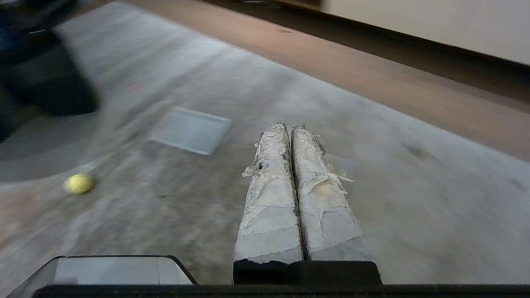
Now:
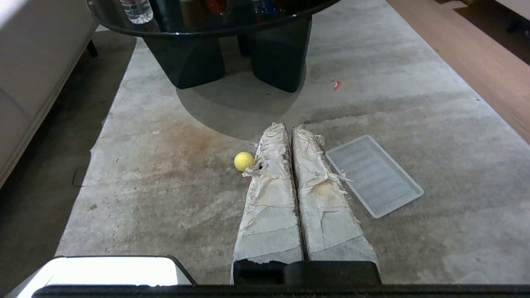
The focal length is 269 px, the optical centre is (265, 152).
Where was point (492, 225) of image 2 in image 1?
[359, 148]
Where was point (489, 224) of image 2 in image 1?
[357, 147]
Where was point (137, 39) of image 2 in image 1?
out of view
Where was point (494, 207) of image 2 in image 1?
[358, 135]
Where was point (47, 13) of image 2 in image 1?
out of view
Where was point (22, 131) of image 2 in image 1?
out of view
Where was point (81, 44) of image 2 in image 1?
out of view
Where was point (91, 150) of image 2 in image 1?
out of view
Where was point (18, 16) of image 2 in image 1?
out of view
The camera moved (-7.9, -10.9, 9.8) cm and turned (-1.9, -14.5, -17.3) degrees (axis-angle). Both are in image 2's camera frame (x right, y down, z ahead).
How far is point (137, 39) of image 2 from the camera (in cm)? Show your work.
Same point in image 1: out of view, so can't triangulate
Depth ≈ 157.3 cm
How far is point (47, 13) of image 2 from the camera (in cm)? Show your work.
Same point in image 1: out of view, so can't triangulate
Depth ≈ 103.8 cm
